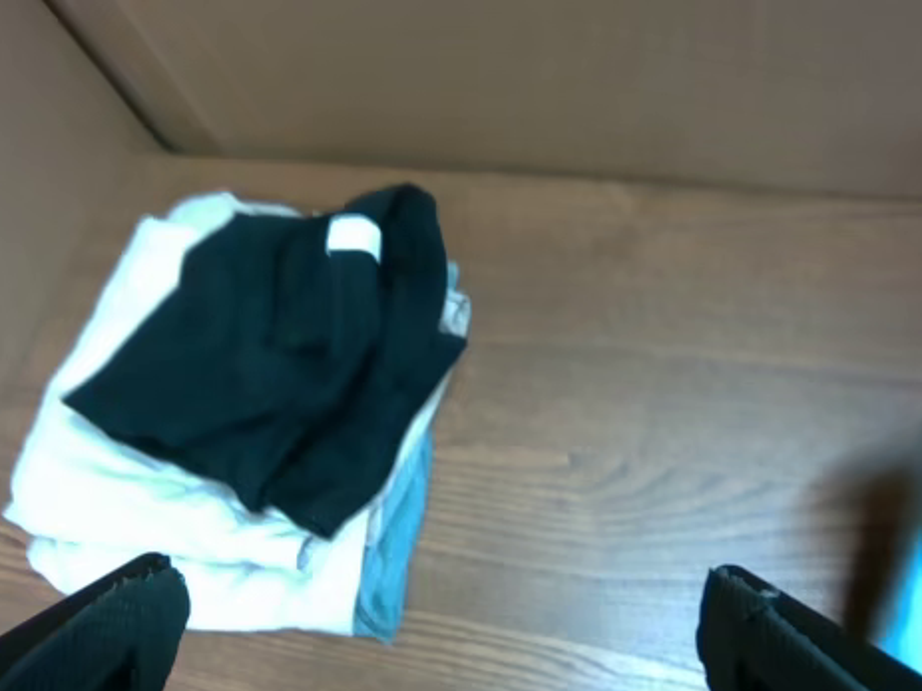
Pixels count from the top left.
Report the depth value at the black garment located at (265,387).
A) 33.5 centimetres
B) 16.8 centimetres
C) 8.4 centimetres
A
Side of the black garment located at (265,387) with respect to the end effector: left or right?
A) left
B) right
A
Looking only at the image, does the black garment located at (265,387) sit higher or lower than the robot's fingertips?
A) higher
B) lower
A
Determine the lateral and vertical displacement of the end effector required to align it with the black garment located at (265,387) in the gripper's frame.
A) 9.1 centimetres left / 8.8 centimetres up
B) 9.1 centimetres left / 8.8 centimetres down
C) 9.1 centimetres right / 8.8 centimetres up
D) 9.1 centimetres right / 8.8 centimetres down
B
